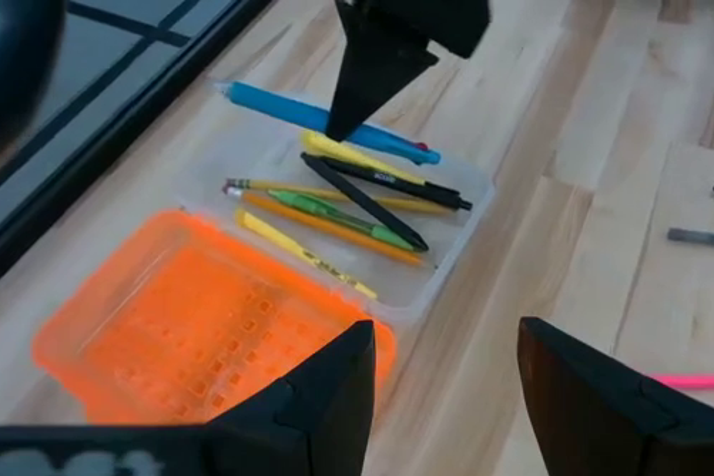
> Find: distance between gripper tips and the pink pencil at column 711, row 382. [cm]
Approx. 25.7 cm
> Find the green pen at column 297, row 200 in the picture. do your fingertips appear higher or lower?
Lower
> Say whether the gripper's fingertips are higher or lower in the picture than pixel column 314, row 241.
Lower
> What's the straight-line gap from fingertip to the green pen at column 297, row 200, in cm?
Approx. 28.2 cm
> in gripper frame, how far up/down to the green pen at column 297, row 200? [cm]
2.4 cm down
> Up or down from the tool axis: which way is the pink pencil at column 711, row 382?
Down
